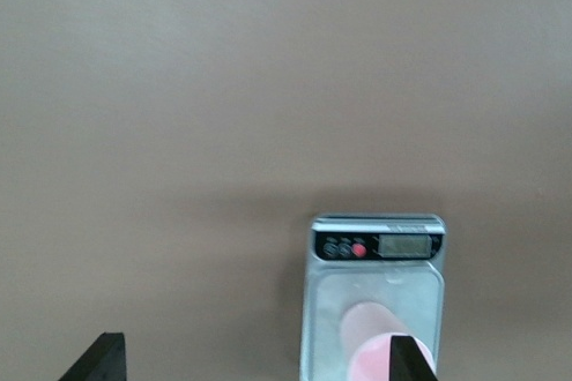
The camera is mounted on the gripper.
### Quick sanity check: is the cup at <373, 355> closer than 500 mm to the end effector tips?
yes

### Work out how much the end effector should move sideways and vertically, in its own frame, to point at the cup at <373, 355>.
83 mm to the right, 109 mm down

